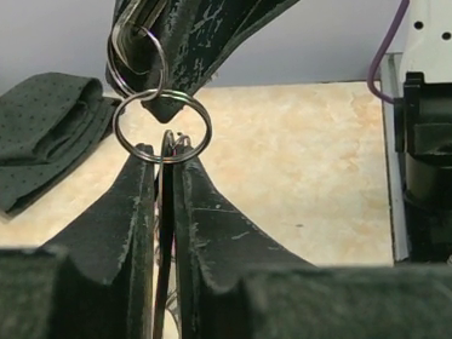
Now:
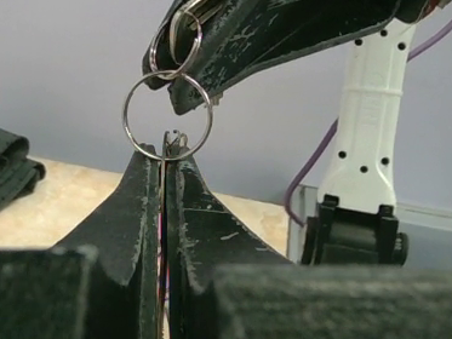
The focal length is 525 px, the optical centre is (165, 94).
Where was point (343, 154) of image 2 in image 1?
[419, 24]
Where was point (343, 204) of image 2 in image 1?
[429, 78]
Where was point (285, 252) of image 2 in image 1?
[383, 131]
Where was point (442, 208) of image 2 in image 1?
out of view
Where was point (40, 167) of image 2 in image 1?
[118, 102]
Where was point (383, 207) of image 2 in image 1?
out of view
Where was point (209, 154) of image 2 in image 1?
[282, 46]
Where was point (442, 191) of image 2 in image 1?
out of view
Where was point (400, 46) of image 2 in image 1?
out of view
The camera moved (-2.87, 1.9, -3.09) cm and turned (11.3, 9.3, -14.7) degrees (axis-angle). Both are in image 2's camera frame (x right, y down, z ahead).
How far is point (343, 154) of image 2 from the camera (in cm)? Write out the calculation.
In image 1: (419, 24)
Lens distortion: small
Without the rotation = (419, 24) rotated by (-11.3, -9.3, 14.7) degrees = (318, 181)
Disparity in y = 181 - 154 = 27 px
Pixels from centre = 181 - 94 = 87 px
Depth = (focal length * move down - pixels from centre * move ahead) / disparity = (525 * 1.9 - 87 * (-3.09)) / 27 = (997.5 - (-268.83)) / 27 = 1266.33 / 27 = 46.9 cm
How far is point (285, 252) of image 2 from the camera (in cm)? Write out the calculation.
In image 1: (383, 131)
Lens distortion: small
Without the rotation = (383, 131) rotated by (-11.3, -9.3, 14.7) degrees = (267, 276)
Disparity in y = 276 - 252 = 24 px
Pixels from centre = 276 - 94 = 182 px
Depth = (focal length * move down - pixels from centre * move ahead) / disparity = (525 * 1.9 - 182 * (-3.09)) / 24 = (997.5 - (-562.38)) / 24 = 1559.88 / 24 = 65.0 cm
